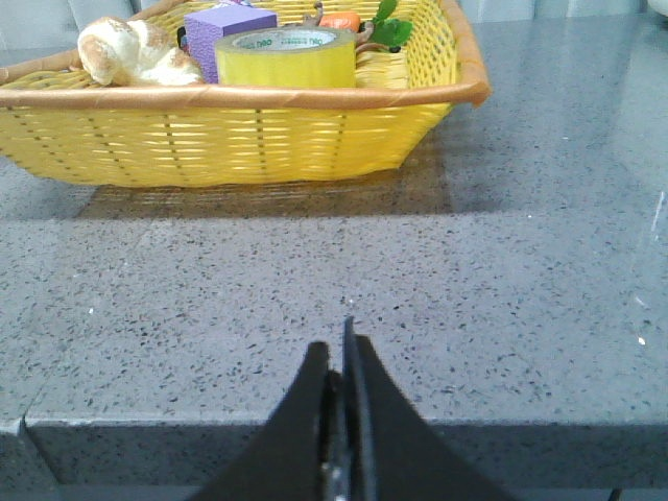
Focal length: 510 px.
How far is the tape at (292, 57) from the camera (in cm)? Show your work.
Physical size ≈ 10.4 cm
Opposite edges: (216, 57), (355, 57)
Size in the image = 355 - 216 = 139 px
Distance = focal length · physical size / size in the image = 510 · 10.4 / 139 = 38.2 cm
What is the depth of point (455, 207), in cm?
28.7
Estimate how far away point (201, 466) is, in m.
0.187
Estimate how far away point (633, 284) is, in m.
0.223
